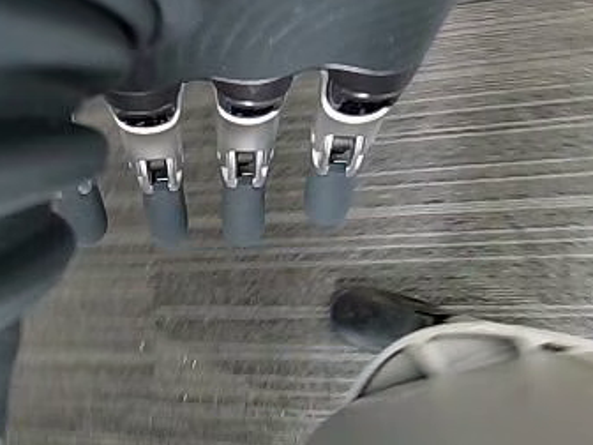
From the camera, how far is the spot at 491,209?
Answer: About 62.0 cm from the camera.
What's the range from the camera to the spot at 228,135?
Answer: Estimated at 16.1 cm.
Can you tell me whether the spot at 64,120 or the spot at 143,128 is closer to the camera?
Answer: The spot at 64,120 is in front.
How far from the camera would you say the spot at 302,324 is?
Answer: Approximately 62.3 cm.
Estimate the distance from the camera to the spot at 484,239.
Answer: About 61.7 cm.
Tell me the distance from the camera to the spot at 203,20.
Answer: Depth: 8.8 cm.
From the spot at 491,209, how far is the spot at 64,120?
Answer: My estimate is 59.7 cm.
